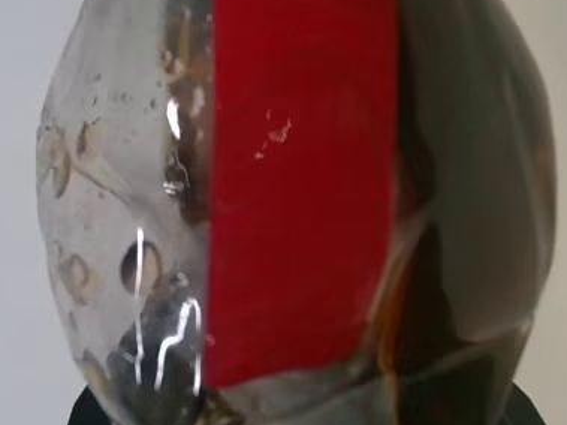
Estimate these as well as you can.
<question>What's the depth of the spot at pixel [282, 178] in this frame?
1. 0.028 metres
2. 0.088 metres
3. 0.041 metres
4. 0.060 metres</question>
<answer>4.</answer>
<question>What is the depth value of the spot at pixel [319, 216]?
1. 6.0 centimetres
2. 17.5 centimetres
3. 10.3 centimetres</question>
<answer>1.</answer>
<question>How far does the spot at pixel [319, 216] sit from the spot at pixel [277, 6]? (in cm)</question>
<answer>2.1 centimetres</answer>
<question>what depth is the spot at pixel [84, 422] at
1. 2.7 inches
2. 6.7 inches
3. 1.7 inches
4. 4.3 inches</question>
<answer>1.</answer>
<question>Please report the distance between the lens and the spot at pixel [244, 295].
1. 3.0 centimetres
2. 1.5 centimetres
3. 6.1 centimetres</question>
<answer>3.</answer>
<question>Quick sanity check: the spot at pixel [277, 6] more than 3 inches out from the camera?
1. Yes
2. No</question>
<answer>2.</answer>
